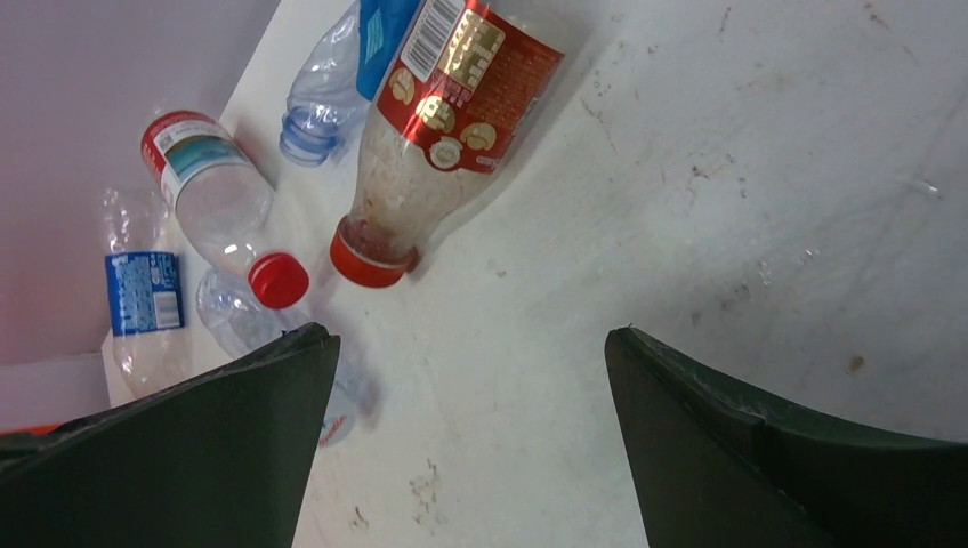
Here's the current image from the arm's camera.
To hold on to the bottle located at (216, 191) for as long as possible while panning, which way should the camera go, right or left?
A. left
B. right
A
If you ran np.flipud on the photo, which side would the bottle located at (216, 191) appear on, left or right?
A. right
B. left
B
